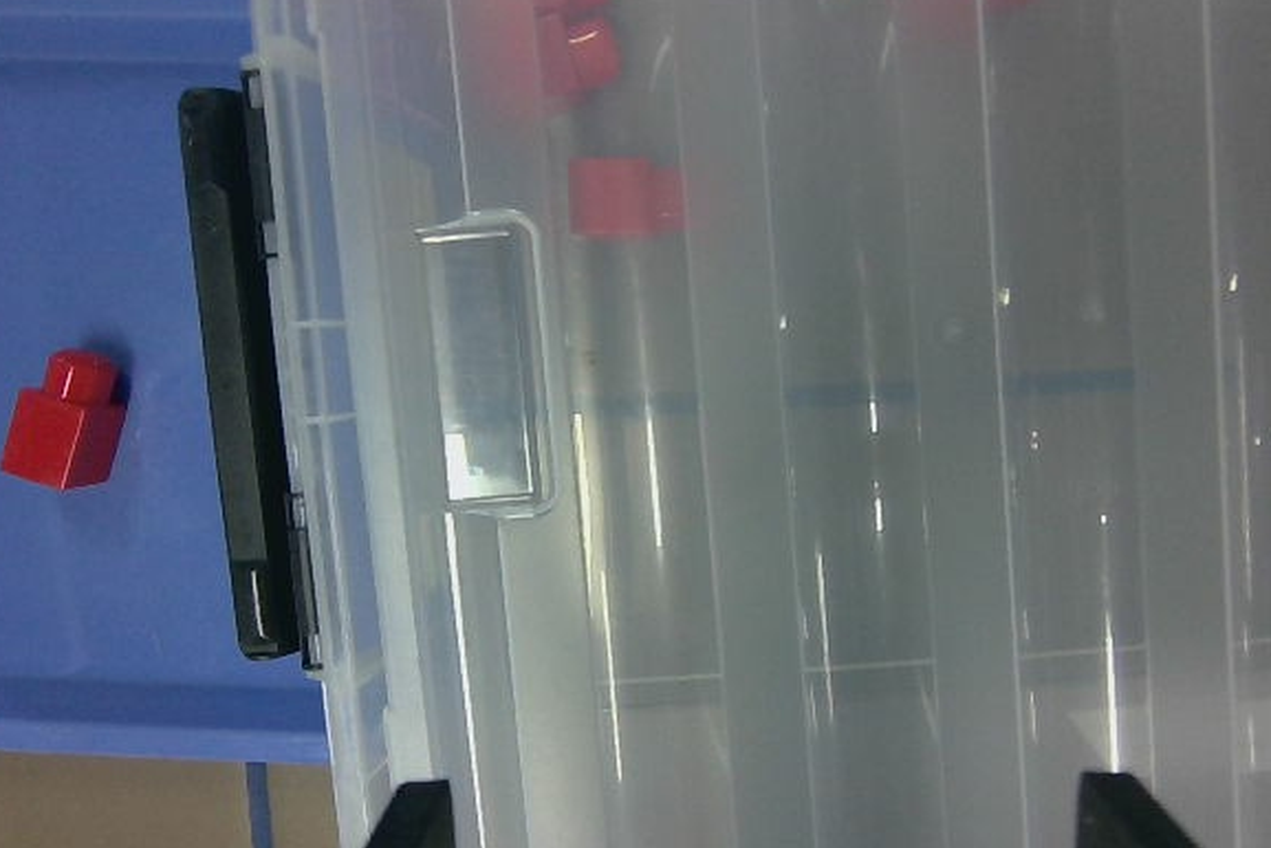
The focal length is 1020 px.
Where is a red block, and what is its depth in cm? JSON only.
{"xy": [64, 432], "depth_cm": 44.3}
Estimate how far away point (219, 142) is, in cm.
31.2
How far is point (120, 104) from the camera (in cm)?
45.8
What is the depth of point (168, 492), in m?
0.47
